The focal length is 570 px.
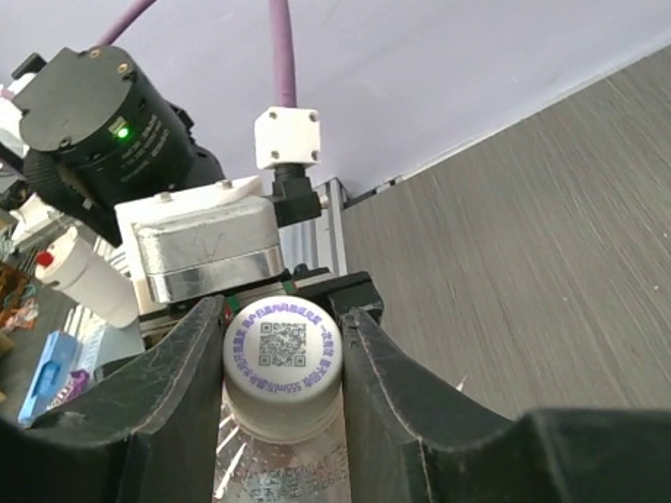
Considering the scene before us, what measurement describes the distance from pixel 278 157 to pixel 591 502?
16.0cm

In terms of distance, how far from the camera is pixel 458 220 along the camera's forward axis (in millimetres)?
667

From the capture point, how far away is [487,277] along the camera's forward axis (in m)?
0.597

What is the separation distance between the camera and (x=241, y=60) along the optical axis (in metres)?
0.711

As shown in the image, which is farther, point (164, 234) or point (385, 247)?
point (385, 247)

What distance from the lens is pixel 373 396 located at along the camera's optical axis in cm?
8.8

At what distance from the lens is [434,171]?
741 mm

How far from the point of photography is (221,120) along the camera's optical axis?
767mm

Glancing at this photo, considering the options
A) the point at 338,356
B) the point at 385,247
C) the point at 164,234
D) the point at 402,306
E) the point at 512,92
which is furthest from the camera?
the point at 512,92

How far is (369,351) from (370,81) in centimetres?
68.1

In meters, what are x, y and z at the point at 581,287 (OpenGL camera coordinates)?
(0.222, -0.032, -0.535)

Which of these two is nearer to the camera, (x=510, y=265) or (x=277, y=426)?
(x=277, y=426)

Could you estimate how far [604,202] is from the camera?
57.6 centimetres

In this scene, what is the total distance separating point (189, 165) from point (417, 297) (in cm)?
41.9

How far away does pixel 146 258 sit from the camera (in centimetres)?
16.5

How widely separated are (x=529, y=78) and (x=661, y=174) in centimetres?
25.0

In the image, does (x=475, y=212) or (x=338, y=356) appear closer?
(x=338, y=356)

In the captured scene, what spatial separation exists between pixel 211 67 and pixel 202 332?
0.663m

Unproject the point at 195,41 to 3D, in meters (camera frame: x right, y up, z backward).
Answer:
(-0.173, 0.258, -0.689)

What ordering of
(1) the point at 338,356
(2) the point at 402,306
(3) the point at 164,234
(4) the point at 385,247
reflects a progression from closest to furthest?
(1) the point at 338,356
(3) the point at 164,234
(2) the point at 402,306
(4) the point at 385,247

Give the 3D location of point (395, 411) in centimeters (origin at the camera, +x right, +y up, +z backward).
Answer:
(0.8, -2.2, -7.8)

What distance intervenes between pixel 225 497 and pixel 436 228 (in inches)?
21.75

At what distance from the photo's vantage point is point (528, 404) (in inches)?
19.52
